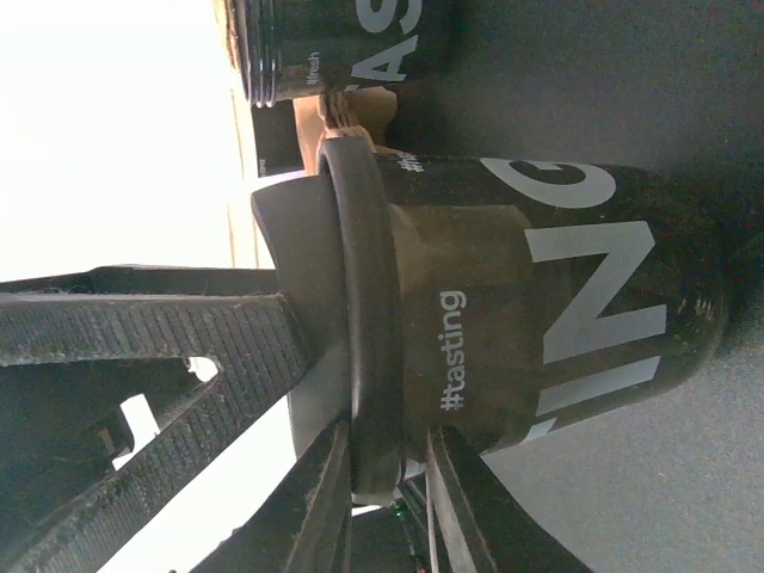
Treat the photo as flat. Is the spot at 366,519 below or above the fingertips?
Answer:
below
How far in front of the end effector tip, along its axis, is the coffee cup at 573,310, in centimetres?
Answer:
1.3
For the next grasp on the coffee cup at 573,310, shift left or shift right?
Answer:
right
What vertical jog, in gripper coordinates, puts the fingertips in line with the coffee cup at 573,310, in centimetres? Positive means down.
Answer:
-2.6
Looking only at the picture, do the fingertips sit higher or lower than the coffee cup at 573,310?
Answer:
lower
